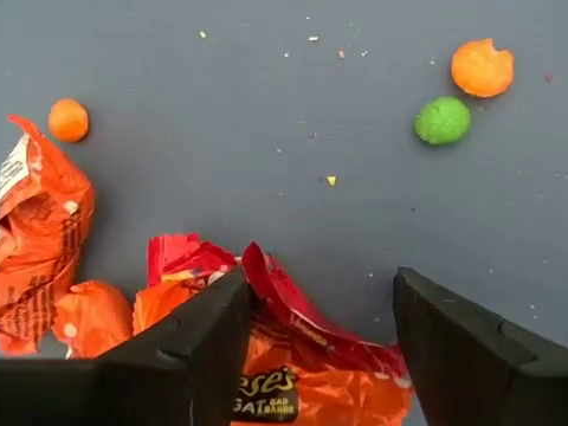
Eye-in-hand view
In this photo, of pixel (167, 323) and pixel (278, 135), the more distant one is pixel (278, 135).
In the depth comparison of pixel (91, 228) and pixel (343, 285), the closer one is pixel (343, 285).
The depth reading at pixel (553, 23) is 10.2 centimetres.
